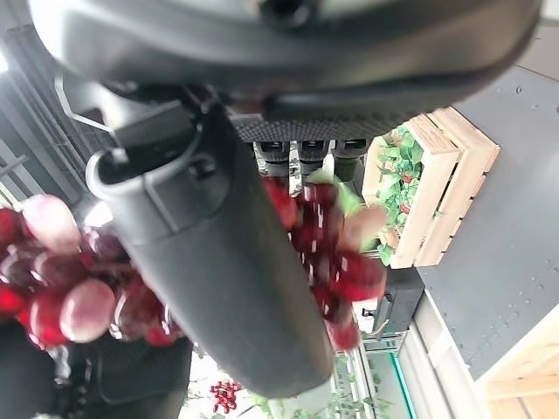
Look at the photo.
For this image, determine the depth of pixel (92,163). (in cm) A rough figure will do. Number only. 5
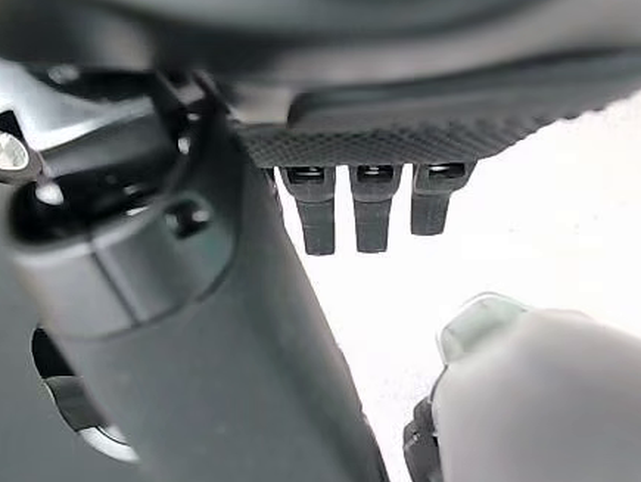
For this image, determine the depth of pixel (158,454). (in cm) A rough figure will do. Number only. 6
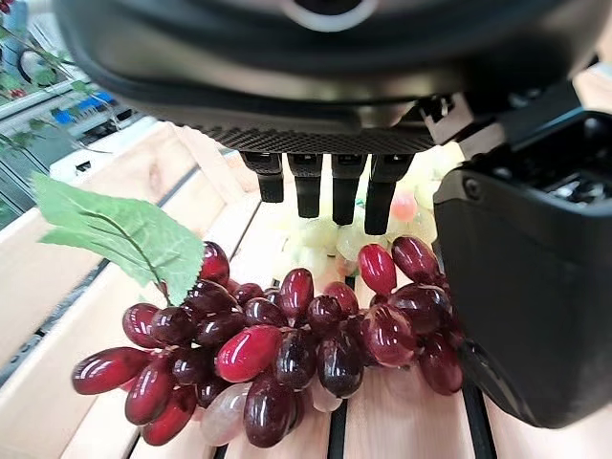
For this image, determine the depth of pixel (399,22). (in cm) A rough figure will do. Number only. 4
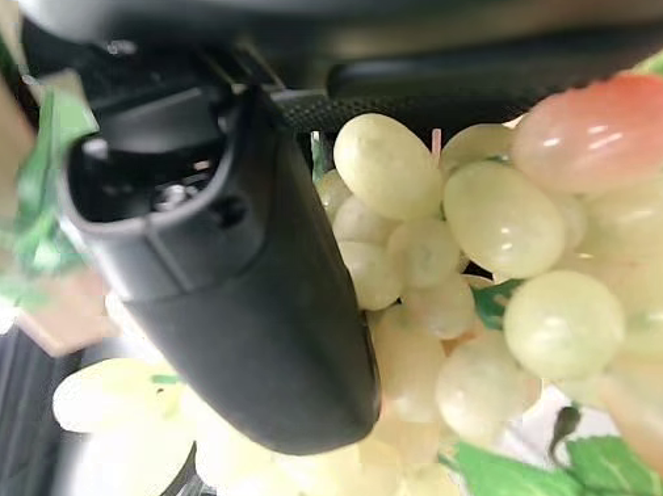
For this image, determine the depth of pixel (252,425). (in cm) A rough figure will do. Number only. 8
